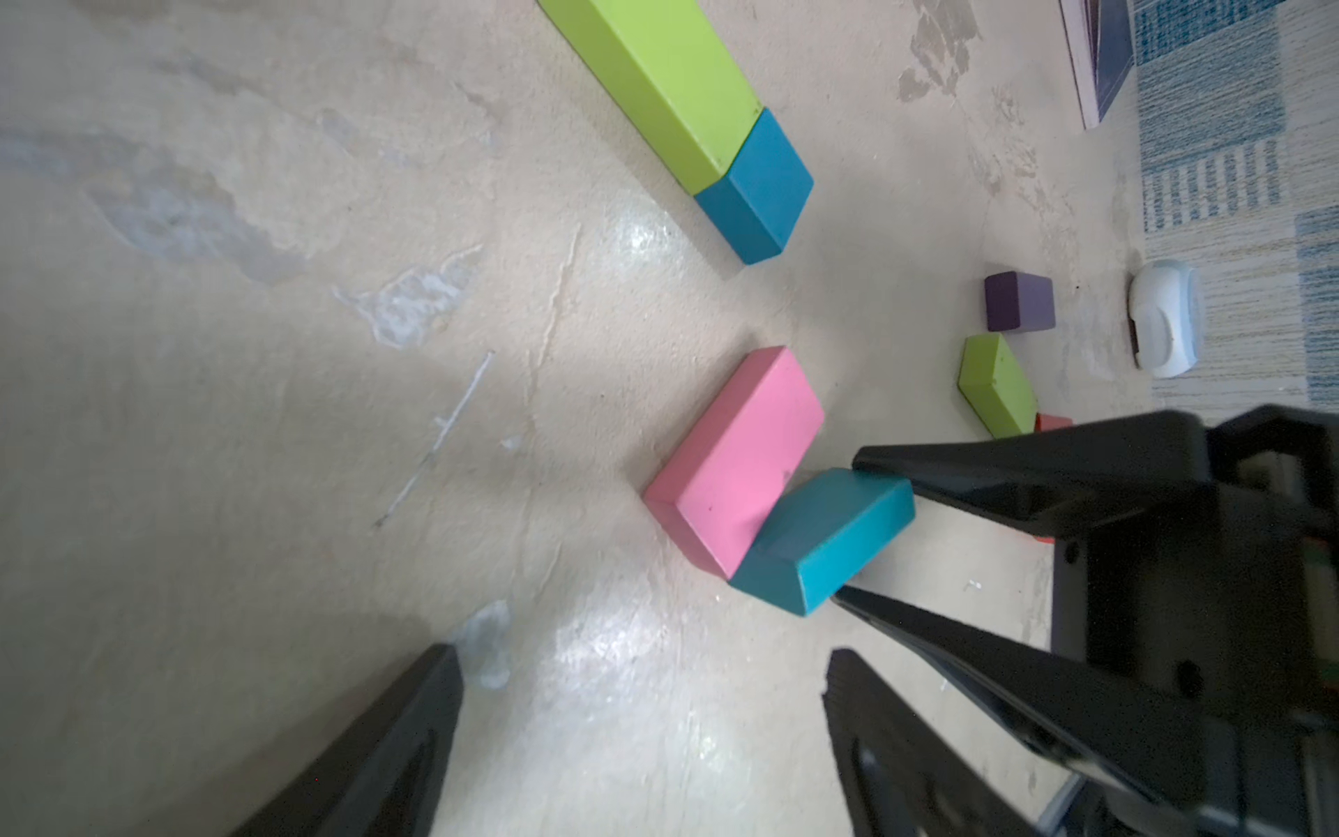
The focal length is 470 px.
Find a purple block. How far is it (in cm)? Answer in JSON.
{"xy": [1019, 300], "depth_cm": 24.6}
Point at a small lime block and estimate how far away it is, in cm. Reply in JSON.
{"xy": [996, 384], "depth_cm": 22.5}
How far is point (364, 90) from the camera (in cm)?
8.9
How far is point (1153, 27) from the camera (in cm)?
56.3
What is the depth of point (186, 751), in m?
0.071
